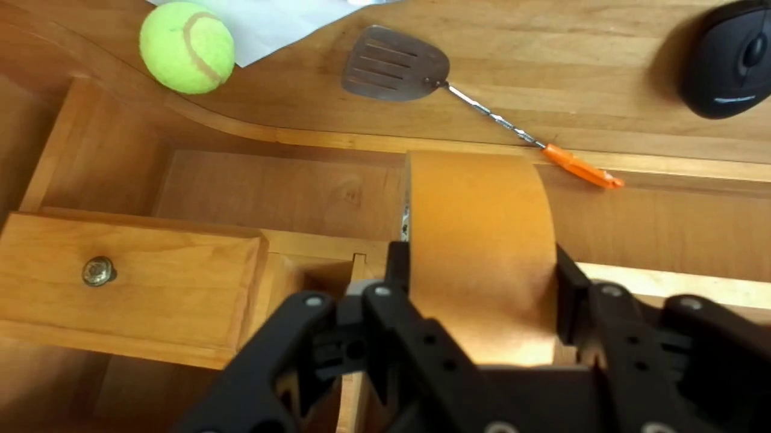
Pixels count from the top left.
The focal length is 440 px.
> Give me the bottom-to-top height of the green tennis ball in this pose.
52 millimetres
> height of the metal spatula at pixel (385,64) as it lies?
21 millimetres
